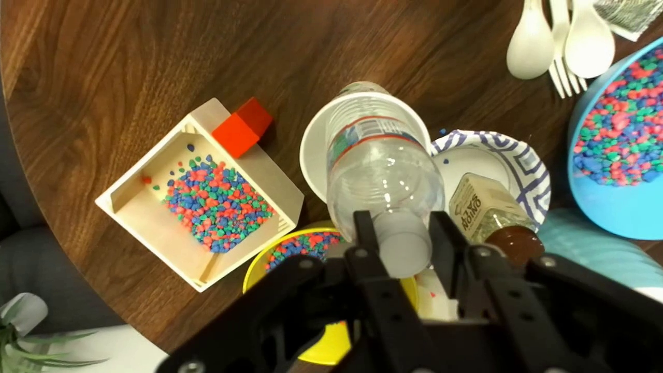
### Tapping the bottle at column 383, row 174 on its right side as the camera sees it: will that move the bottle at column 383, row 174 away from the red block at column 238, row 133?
no

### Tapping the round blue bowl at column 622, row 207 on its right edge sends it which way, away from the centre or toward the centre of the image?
toward the centre

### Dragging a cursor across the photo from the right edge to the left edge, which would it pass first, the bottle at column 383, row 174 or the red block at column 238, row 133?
the bottle

